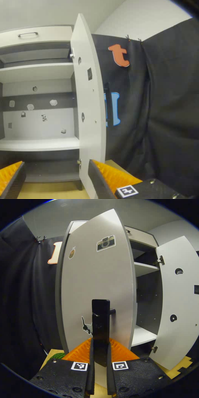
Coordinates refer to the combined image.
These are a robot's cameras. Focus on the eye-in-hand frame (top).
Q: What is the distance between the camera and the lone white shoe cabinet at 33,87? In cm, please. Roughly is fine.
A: ~76cm.
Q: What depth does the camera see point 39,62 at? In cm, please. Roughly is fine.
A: ~75cm.
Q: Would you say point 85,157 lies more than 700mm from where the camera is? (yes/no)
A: No.
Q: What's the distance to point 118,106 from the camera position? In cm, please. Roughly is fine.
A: ~105cm.
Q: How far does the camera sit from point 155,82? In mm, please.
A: ~1094mm.
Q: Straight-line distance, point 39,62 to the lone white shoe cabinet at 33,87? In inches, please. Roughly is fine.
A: ~8in.
